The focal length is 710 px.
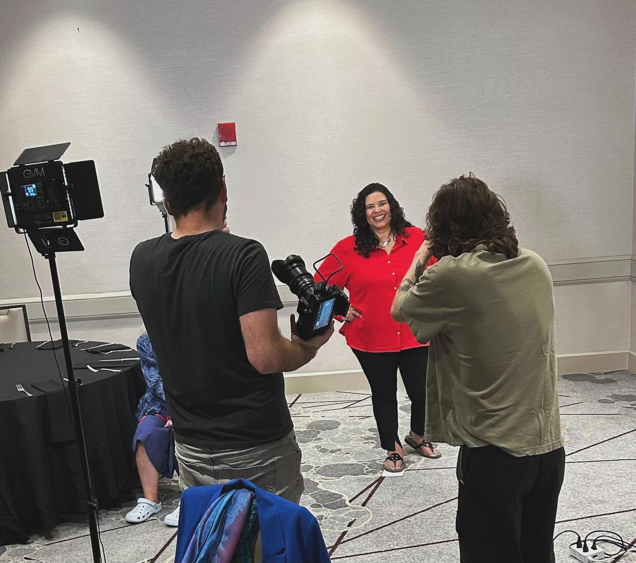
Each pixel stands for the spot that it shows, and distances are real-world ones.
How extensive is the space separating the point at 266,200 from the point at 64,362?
1.93 metres

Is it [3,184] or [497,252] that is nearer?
[497,252]

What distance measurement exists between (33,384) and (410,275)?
6.73 feet

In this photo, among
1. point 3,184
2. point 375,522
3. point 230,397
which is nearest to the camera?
point 230,397

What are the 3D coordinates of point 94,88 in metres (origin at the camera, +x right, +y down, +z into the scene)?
(-1.56, -1.35, 4.96)

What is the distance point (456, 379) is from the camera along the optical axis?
199 centimetres

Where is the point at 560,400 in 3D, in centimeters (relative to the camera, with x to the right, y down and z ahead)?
(160, 79, 470)

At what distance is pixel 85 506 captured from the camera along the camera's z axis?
11.0 feet

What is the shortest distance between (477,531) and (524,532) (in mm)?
145

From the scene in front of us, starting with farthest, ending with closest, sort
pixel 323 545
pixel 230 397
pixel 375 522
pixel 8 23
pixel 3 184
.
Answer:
pixel 8 23 → pixel 375 522 → pixel 3 184 → pixel 230 397 → pixel 323 545

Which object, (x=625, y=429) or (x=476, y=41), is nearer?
(x=625, y=429)

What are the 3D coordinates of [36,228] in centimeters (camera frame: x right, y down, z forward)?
(-104, -20, 264)

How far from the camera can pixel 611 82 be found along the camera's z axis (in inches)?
199

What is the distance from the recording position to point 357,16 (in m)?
4.95

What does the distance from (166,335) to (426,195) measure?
11.8 ft

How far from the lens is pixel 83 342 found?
430 cm

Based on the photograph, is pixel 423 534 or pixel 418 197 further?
pixel 418 197

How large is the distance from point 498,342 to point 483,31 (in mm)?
3700

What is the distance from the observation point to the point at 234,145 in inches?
199

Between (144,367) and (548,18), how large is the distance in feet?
11.9

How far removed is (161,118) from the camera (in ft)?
16.4

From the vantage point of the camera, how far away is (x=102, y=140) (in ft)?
16.4

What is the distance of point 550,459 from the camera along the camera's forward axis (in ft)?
6.30
